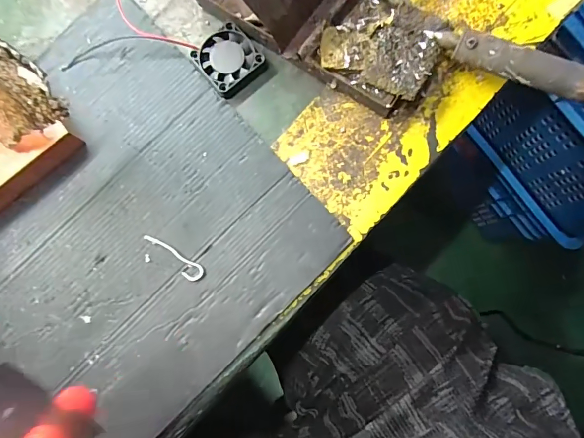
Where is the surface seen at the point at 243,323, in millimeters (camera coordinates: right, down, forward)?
(-31, 68, 258)

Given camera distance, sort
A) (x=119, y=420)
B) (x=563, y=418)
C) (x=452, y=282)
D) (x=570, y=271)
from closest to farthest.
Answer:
(x=119, y=420), (x=563, y=418), (x=570, y=271), (x=452, y=282)

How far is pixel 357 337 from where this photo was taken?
0.355m

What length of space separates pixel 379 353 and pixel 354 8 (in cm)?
27.7

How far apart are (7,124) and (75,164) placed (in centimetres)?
4.8

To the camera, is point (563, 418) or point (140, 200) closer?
point (140, 200)

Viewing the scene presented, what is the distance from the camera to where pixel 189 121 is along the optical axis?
11.12 inches

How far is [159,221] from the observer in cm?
27.1

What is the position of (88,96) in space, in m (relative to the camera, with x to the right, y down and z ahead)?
(-0.148, -0.089, 0.289)

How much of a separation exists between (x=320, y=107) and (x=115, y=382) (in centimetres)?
23.0

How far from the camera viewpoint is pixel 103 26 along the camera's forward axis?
0.973 feet

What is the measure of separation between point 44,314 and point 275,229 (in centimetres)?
16.6

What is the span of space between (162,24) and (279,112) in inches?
4.50

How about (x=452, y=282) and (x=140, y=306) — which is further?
(x=452, y=282)

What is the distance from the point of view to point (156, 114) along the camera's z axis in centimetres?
28.4

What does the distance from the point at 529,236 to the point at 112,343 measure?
0.752m

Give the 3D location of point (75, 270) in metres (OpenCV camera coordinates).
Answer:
(-0.148, 0.035, 0.271)

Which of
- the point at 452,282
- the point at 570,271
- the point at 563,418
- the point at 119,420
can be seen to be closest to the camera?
the point at 119,420

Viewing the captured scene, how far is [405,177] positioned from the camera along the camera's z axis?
10.55 inches

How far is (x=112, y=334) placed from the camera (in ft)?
0.867

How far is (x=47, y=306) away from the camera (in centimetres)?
26.9

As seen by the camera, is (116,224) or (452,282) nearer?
(116,224)

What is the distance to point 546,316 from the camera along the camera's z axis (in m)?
0.931
